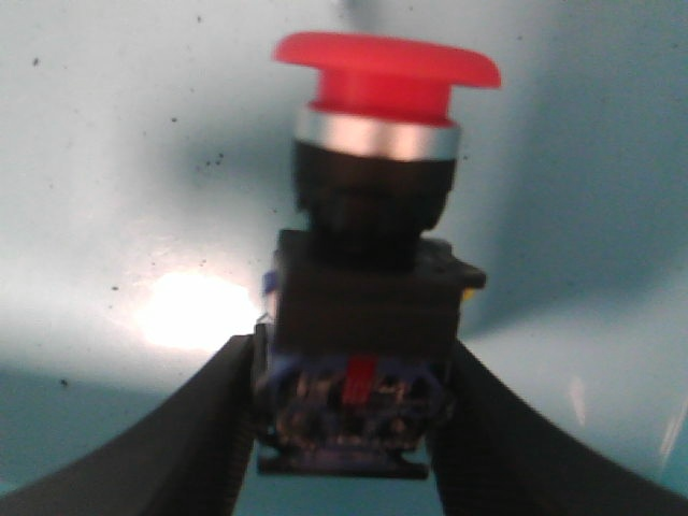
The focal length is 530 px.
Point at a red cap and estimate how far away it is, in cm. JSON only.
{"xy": [373, 75], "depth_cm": 8.7}
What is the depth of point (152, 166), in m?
0.145
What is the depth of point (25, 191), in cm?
14.6
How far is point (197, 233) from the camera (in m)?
0.150
